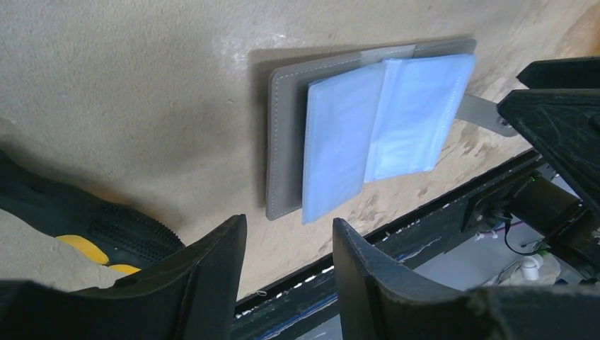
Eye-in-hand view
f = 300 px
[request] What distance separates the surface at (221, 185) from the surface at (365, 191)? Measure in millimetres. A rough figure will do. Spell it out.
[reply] one hundred thirty millimetres
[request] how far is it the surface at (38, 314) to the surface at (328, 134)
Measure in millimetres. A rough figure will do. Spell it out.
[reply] one hundred forty-six millimetres
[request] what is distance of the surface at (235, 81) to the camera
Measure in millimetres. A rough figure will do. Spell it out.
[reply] one hundred forty-seven millimetres
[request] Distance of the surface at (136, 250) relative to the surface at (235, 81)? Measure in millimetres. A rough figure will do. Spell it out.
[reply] ninety-three millimetres
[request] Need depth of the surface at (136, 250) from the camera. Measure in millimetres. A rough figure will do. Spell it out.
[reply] one hundred forty-three millimetres
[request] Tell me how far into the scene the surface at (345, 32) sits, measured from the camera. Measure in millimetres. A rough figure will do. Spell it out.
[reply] one hundred sixty millimetres
